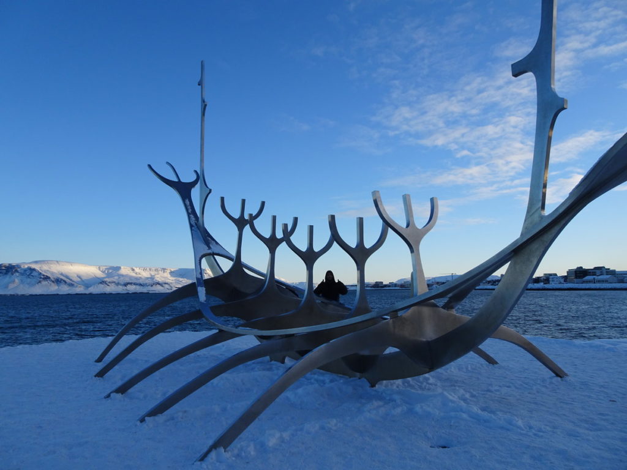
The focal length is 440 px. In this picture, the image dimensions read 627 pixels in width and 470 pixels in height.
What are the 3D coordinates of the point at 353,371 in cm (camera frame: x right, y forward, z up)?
(90, 982, -308)

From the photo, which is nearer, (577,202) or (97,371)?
(577,202)

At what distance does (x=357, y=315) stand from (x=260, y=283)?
4571mm

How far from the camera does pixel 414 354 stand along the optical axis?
319 inches

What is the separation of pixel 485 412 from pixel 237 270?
8226mm

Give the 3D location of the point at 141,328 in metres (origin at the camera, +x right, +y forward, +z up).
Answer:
(-14.46, 36.72, -7.91)

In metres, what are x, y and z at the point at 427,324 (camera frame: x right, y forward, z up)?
(2.17, 8.34, -1.72)

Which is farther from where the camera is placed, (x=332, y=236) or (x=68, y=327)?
(x=68, y=327)

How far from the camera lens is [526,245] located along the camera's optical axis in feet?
22.0

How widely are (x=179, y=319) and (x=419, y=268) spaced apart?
6.97 m

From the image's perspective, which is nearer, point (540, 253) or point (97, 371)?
point (540, 253)

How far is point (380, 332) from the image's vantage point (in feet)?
26.0

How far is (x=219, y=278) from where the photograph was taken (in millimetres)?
13141

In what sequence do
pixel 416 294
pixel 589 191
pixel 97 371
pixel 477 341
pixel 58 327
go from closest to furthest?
1. pixel 589 191
2. pixel 477 341
3. pixel 416 294
4. pixel 97 371
5. pixel 58 327

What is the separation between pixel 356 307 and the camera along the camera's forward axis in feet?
32.5

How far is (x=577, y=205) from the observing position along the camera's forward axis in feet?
19.7

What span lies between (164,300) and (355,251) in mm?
6537

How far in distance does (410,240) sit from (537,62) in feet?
12.1

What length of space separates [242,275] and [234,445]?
25.0 feet

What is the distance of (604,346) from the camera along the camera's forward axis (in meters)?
14.6

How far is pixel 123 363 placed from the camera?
1342 cm

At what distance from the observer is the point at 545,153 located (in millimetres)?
6602

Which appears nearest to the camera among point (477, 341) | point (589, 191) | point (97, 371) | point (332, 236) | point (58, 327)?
point (589, 191)
